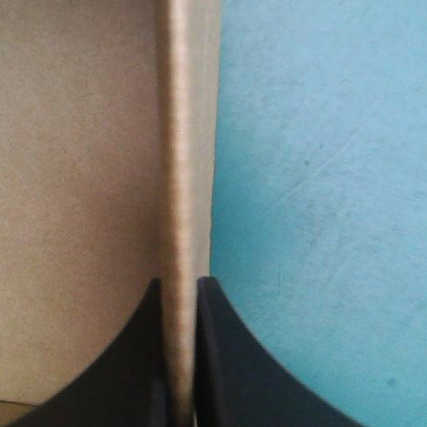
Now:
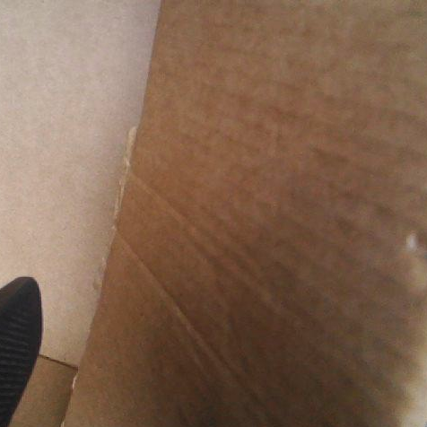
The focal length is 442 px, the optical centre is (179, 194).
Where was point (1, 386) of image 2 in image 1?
on the gripper
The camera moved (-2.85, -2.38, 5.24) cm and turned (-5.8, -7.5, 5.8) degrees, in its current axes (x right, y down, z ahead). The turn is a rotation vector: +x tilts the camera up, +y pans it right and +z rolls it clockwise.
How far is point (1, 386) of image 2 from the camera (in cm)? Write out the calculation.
In image 1: it moves with the camera, so can't triangulate
Depth by eye ≈ 9.8 cm
